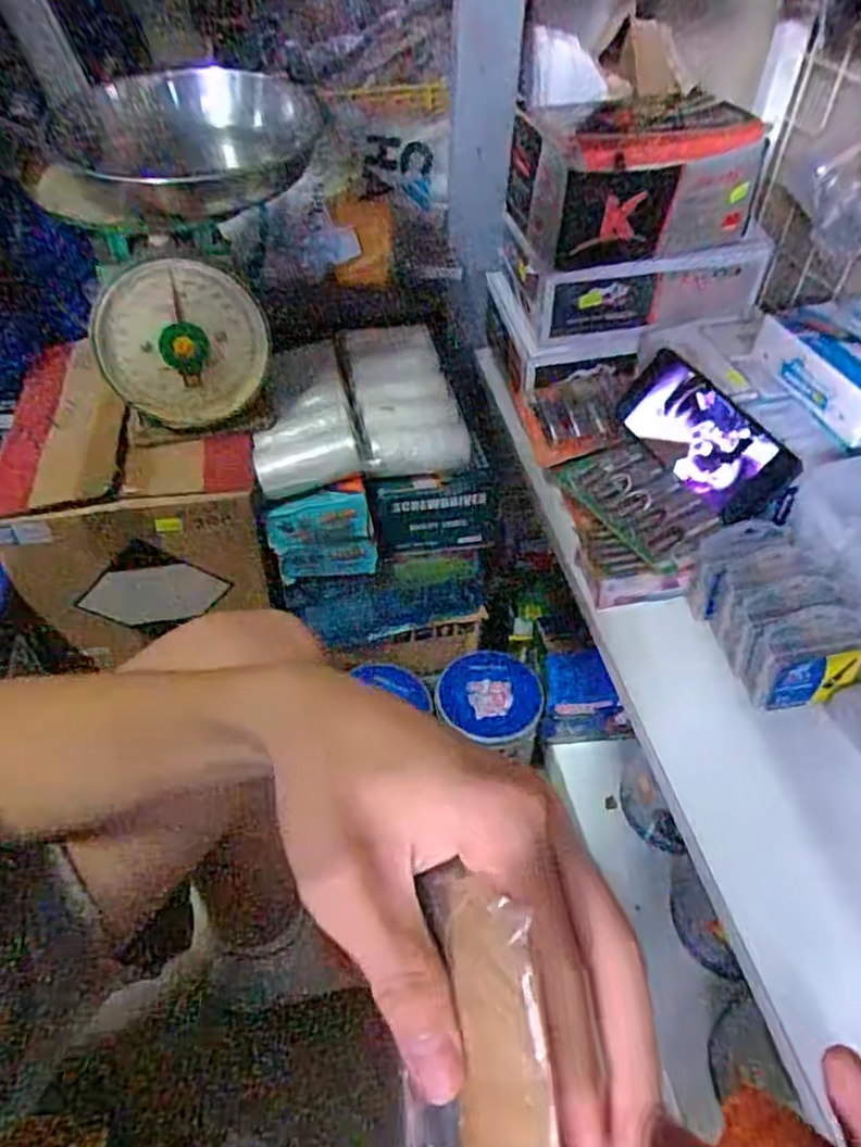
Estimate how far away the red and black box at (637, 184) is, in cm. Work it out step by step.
Endpoints: (505, 196), (760, 175)
Real size ≈ 23.6 cm
Apparent size = √((760 − 505)² + (196 − 175)²) = 256 px
Focal length ≈ 720 px
Depth = focal length × real size ÷ apparent size = 720 × 23.6 ÷ 256 = 66.4 cm
